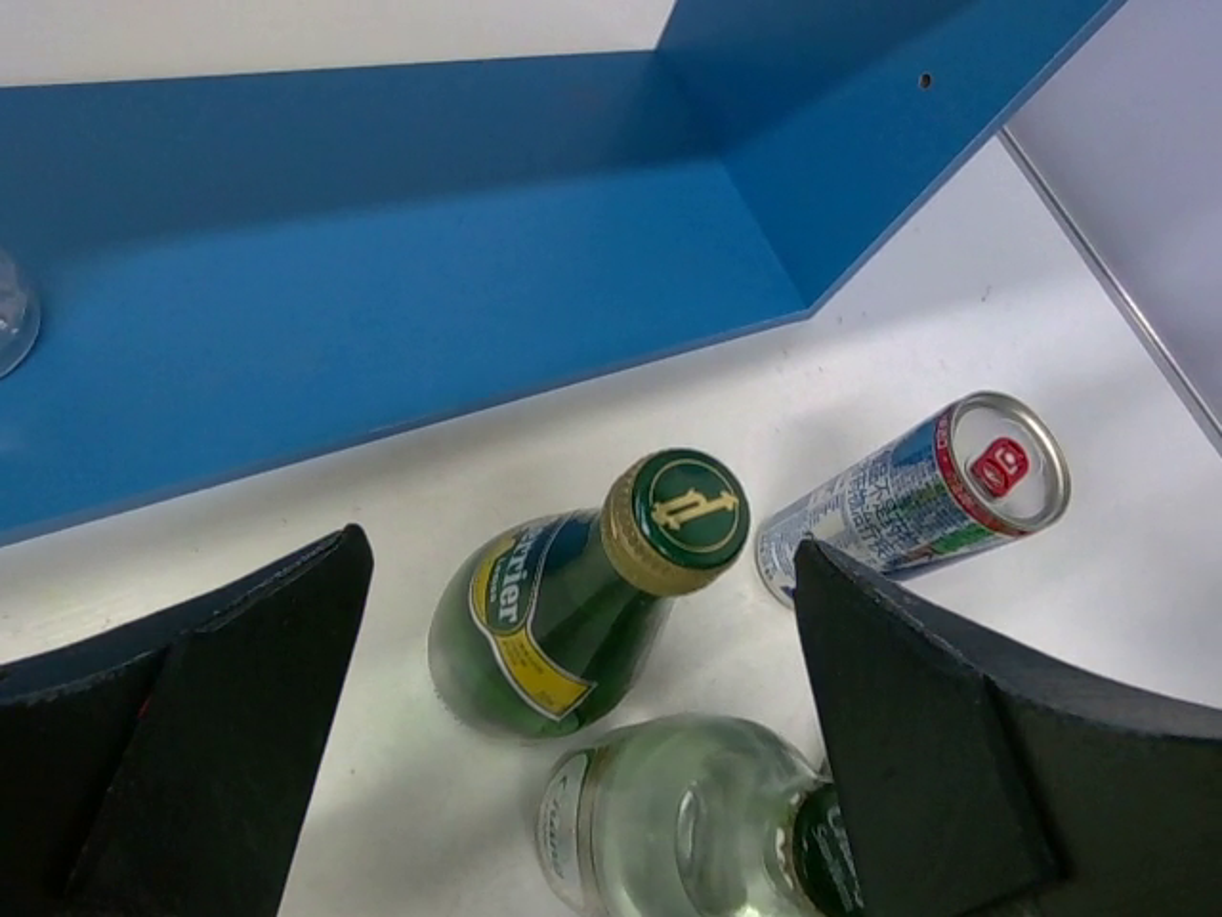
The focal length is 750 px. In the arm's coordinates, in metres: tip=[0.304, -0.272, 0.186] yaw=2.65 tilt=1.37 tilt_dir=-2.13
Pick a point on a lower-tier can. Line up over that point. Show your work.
Lower-tier can: at (969, 482)
Going straight down, the gripper lands at: (531, 602)
Error right in the picture ≈ 0.144 m
Error up in the picture ≈ 0.057 m
Picture right, in the arm's axes = (cos(yaw), sin(yaw)) = (cos(2.65), sin(2.65)) = (-0.882, 0.472)
Picture up, in the arm's axes = (-sin(yaw), cos(yaw)) = (-0.472, -0.882)
Move = error right × picture right + error up × picture up = 0.144 × (-0.882, 0.472) + 0.057 × (-0.472, -0.882) = (-0.154, 0.018) m
Target = tip + move = (0.304, -0.272) + (-0.154, 0.018) = (0.150, -0.254) m
Length of the move = √((-0.154)² + 0.018²) = 0.155 m
Lined up before moving (within 0.02 m)? 0.155 ≥ 0.02, so no
